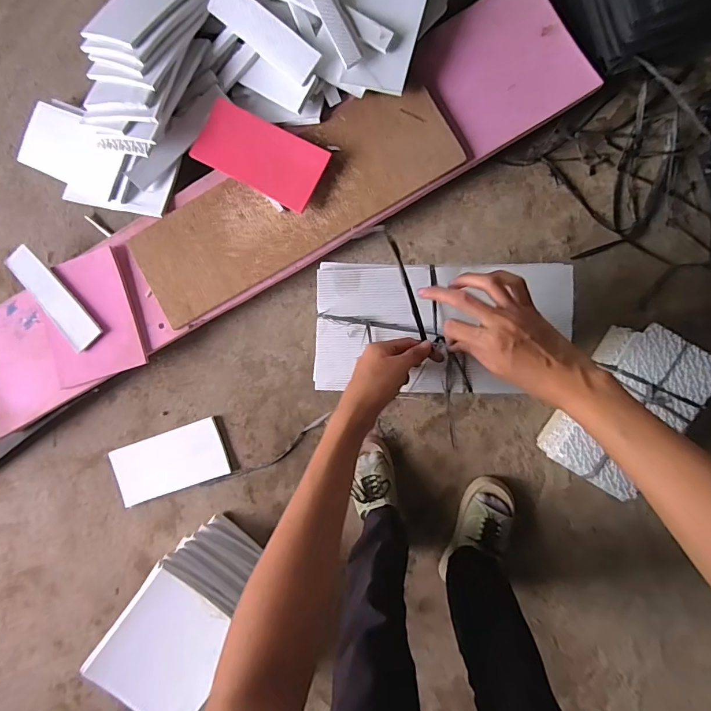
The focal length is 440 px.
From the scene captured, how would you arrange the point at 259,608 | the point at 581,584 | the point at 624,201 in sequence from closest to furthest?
the point at 259,608 < the point at 624,201 < the point at 581,584

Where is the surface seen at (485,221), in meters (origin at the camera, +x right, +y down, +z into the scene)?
(0.270, -0.284, 0.912)

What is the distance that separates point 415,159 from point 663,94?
18.85 inches

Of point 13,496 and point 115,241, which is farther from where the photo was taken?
point 13,496

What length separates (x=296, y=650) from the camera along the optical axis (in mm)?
304

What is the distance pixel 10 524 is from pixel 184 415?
0.53 metres

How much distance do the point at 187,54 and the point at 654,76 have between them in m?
0.91

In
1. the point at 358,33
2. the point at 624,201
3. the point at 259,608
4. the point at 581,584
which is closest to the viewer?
the point at 259,608

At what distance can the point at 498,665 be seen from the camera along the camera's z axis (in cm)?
61.7

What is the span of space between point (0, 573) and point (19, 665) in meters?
0.23

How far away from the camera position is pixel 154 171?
886mm

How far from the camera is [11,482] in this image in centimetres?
106.5

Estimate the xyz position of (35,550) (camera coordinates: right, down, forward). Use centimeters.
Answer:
(-75.6, 45.6, 101.9)

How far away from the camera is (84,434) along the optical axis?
1032mm

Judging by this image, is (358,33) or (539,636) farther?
(539,636)

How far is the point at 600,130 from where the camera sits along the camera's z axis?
0.87m

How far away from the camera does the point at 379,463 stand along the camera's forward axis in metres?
0.94

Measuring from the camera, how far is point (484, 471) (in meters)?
0.98

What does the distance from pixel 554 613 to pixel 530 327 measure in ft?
2.93

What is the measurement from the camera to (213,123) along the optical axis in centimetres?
84.4

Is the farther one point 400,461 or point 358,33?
point 400,461

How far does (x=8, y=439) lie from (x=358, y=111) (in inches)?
41.90

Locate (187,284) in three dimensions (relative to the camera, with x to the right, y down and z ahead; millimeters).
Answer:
(-360, -154, 901)
